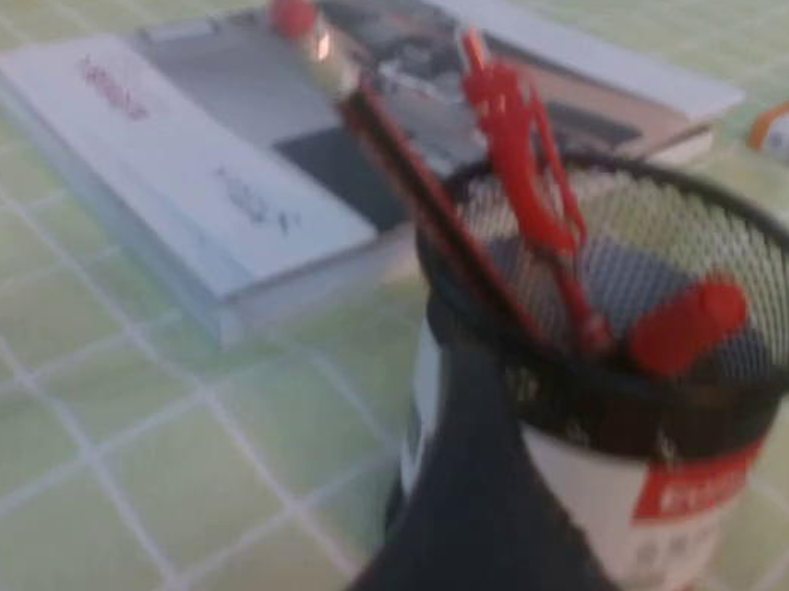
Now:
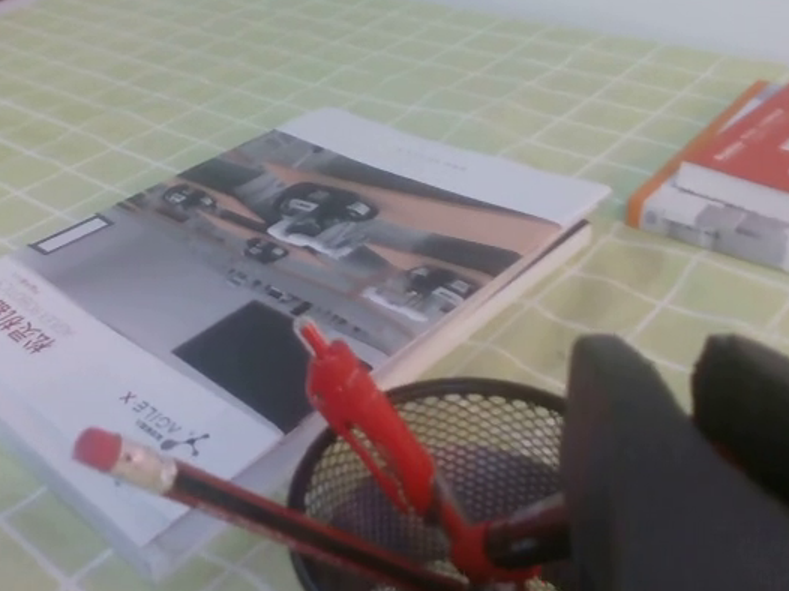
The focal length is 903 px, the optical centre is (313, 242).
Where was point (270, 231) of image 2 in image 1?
[381, 68]
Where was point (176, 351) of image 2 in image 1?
[276, 144]
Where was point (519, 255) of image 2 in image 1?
[642, 134]
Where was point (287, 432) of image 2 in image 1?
[381, 232]
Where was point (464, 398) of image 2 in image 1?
[610, 182]
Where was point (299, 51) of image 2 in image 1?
out of view
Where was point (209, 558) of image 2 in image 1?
[279, 334]
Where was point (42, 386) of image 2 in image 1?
[136, 147]
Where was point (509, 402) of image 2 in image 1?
[659, 194]
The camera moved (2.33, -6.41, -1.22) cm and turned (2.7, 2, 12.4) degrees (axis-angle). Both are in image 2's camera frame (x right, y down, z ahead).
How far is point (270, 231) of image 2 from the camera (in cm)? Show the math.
In image 1: (381, 68)
Lens distortion: small
Corrected for the turn = (381, 68) rotated by (-2.7, -2, -12.4) degrees = (315, 105)
Disparity in y = 105 - 231 = -126 px
Pixels from centre = 105 - 242 = -137 px
Depth = (focal length · move down - pixels from centre · move ahead) / disparity = (903 · (-6.41) - (-137) · (-1.22)) / (-126) = (-5788.23 - 167.14) / (-126) = -5955.37 / (-126) = 47.3 cm
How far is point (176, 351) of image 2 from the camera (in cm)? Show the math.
In image 1: (276, 144)
Lens distortion: small
Corrected for the turn = (276, 144) rotated by (-2.7, -2, -12.4) degrees = (229, 200)
Disparity in y = 200 - 351 = -151 px
Pixels from centre = 200 - 242 = -42 px
Depth = (focal length · move down - pixels from centre · move ahead) / disparity = (903 · (-6.41) - (-42) · (-1.22)) / (-151) = (-5788.23 - 51.24) / (-151) = -5839.47 / (-151) = 38.7 cm
